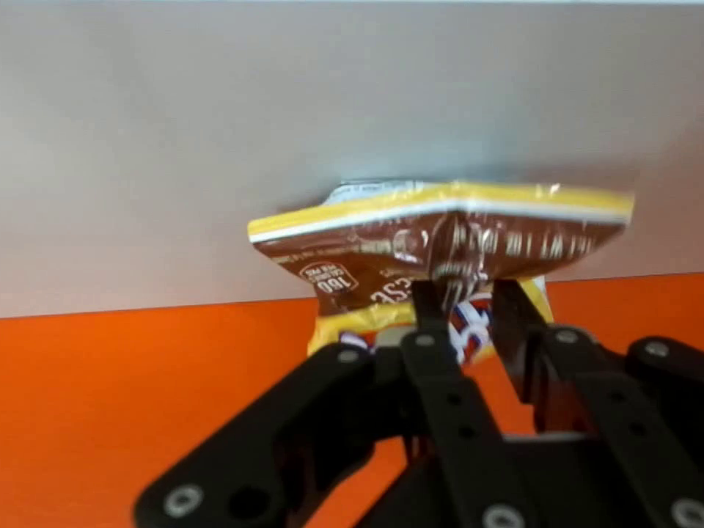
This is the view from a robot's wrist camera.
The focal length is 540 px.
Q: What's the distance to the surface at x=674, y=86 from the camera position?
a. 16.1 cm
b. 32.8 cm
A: a. 16.1 cm
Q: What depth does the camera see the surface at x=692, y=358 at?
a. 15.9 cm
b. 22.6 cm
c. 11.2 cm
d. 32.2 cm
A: c. 11.2 cm
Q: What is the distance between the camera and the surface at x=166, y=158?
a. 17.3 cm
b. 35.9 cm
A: a. 17.3 cm
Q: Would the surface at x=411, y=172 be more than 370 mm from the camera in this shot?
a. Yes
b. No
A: b. No
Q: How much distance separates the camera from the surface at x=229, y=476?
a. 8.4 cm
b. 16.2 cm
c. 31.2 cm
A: a. 8.4 cm
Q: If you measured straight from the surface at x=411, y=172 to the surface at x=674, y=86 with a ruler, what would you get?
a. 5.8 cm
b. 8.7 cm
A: b. 8.7 cm
